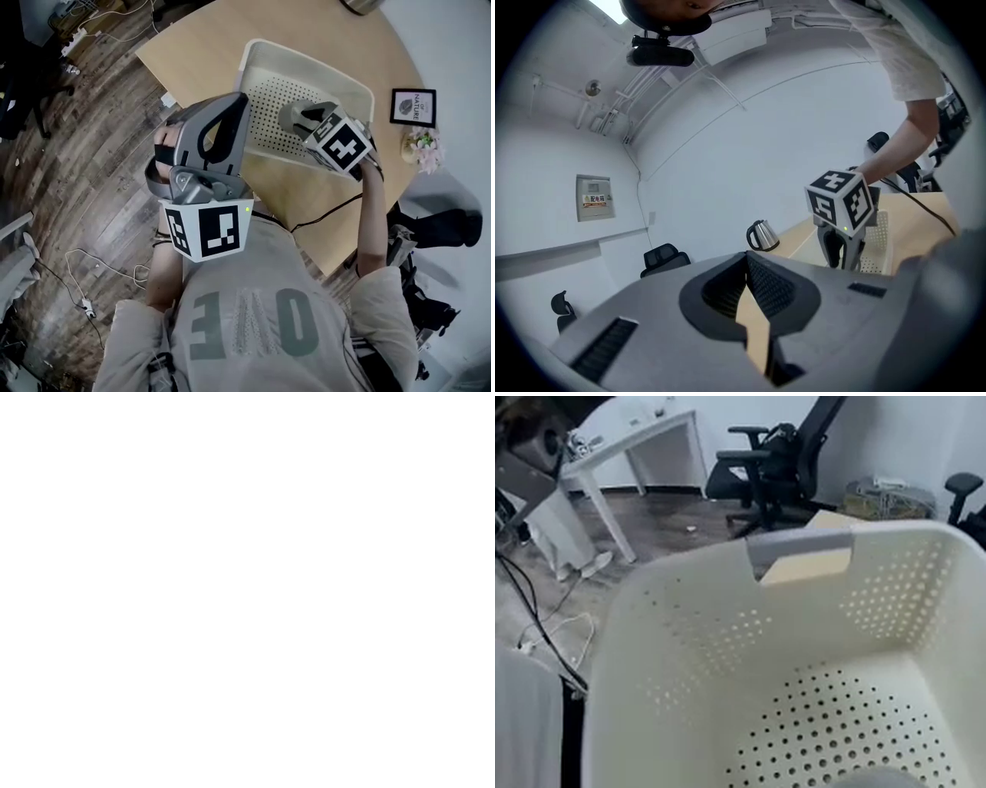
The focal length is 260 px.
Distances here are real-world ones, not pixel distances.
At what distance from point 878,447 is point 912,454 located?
0.21 m

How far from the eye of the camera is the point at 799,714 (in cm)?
24.9

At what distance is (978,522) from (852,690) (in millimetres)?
944

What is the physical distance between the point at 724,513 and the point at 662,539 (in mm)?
547

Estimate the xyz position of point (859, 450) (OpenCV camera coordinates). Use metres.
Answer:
(0.688, -0.950, 1.531)

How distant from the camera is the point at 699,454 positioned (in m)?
2.27

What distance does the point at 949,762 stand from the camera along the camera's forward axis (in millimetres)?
159

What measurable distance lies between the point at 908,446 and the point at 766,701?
5.683 ft

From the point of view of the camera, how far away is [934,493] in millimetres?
1346

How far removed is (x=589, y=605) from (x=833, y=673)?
2.03 m

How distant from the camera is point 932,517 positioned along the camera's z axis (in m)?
1.31

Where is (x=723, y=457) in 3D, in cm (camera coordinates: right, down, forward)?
(-9.9, -62.5, 123.8)

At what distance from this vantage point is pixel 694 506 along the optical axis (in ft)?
8.14

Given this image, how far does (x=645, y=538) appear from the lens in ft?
7.68

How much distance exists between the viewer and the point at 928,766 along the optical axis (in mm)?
165

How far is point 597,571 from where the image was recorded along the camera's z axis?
2.15 meters

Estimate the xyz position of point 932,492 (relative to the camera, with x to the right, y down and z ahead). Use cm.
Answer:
(112.7, -71.7, 135.2)

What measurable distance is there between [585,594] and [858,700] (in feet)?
7.26
